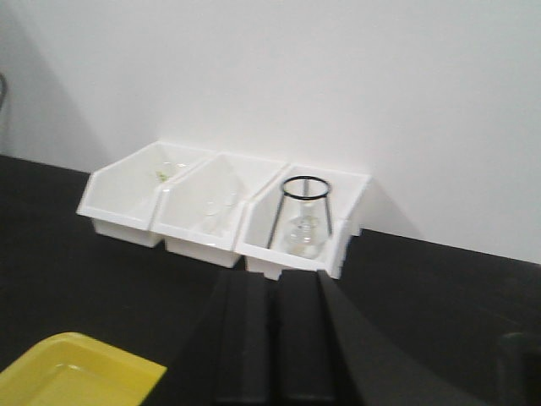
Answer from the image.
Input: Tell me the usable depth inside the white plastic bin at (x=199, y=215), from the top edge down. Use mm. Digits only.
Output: 101
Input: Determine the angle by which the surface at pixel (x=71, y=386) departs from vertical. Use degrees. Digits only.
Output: 89
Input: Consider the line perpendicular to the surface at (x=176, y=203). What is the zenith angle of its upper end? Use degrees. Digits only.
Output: 86
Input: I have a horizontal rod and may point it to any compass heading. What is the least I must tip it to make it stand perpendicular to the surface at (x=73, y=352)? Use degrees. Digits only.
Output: 11
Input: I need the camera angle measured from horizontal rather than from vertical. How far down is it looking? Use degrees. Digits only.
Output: 29
